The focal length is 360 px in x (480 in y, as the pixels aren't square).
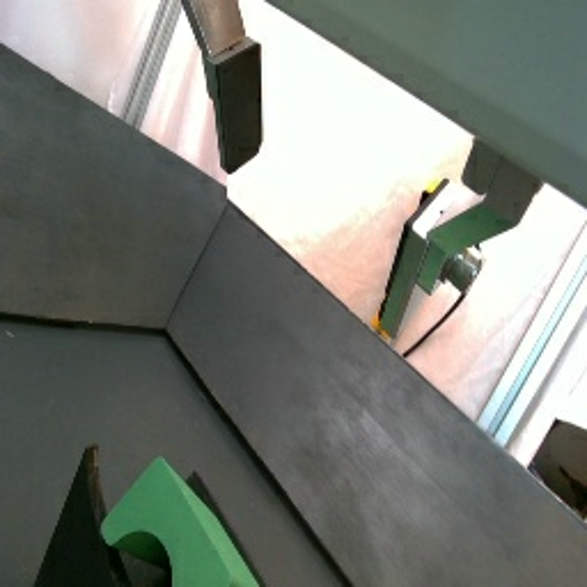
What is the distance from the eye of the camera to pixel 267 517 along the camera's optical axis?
1.138 feet

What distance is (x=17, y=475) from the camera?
236mm

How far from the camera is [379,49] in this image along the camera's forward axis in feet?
0.234

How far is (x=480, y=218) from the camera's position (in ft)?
0.291

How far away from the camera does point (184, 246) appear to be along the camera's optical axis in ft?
1.748

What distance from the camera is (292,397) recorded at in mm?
430

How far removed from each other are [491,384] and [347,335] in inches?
8.17

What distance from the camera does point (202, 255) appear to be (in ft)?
1.837

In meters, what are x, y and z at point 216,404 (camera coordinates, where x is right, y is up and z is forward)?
(-0.084, -0.098, 0.430)

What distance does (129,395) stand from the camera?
0.361 meters

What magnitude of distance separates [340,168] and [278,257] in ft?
0.574

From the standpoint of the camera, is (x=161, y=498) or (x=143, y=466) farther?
(x=143, y=466)

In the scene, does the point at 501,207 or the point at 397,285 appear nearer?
the point at 501,207

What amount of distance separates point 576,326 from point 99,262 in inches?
22.83

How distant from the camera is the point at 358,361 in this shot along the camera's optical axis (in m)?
0.457

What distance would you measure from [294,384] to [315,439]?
0.059 meters

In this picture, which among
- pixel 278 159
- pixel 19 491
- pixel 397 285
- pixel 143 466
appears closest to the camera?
pixel 397 285

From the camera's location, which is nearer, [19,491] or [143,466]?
[19,491]

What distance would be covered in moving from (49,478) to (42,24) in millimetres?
793

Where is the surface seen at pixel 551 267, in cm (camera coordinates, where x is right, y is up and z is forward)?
(35.4, 2.9, 47.5)

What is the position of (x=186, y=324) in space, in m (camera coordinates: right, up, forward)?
(-0.136, -0.029, 0.490)

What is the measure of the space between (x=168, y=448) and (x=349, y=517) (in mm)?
186

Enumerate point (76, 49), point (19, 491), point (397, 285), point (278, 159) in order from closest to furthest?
point (397, 285), point (19, 491), point (278, 159), point (76, 49)
